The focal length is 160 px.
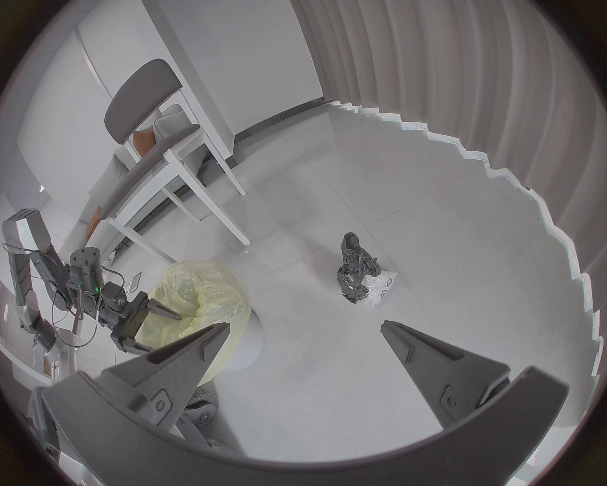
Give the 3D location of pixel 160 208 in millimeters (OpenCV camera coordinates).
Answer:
(-1546, -377, 1405)

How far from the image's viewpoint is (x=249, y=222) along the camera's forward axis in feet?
2.413

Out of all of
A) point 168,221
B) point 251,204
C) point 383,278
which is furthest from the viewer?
point 168,221

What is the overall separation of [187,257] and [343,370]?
87.4 centimetres

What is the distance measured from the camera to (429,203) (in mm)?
491

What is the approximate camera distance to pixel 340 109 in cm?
133.6

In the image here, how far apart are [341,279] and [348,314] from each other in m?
0.120

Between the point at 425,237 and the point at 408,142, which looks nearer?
the point at 425,237

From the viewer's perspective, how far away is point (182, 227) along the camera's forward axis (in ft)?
3.152

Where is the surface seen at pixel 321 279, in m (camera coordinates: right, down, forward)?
(0.054, 0.107, 0.480)

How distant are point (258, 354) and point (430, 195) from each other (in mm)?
794

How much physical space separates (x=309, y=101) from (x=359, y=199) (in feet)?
5.845

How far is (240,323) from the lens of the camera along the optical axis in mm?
275

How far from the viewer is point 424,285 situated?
0.370 m

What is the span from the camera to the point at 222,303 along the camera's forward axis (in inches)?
10.27

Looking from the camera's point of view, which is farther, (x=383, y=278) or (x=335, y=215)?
(x=335, y=215)

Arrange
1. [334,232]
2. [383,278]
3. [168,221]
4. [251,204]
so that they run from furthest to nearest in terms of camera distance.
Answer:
[168,221], [251,204], [334,232], [383,278]

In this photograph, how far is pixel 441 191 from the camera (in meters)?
0.500

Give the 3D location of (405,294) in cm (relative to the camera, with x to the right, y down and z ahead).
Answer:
(26.8, 13.2, 37.8)

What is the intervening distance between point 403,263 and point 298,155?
0.883 m

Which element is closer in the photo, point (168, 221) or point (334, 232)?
point (334, 232)

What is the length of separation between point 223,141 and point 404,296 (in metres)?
1.463

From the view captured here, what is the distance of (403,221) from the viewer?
1.613 feet
